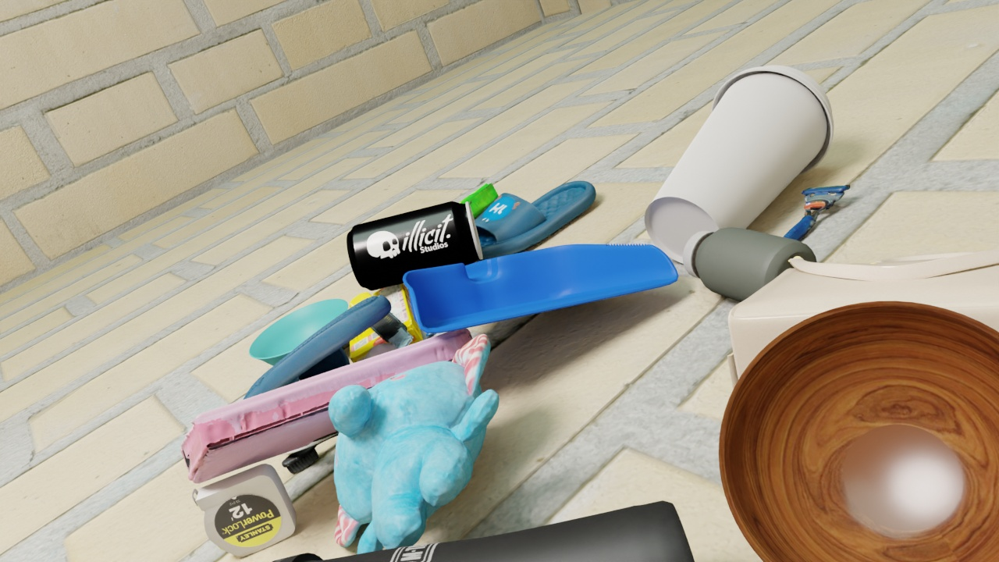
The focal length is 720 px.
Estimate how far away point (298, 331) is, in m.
0.800
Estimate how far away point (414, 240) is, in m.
0.801
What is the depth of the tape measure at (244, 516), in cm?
54.3
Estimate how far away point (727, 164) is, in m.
0.663
